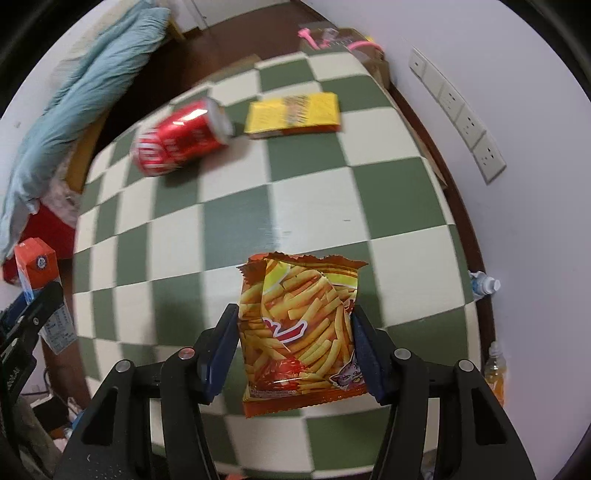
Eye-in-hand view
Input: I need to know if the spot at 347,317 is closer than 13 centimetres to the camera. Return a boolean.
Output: true
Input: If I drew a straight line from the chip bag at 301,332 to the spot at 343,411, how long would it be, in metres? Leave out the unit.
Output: 0.137
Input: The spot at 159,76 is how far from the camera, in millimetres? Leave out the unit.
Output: 1140
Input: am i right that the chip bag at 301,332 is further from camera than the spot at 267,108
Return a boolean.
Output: false
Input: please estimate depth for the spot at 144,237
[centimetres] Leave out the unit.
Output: 24.5
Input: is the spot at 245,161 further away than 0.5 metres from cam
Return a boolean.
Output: false
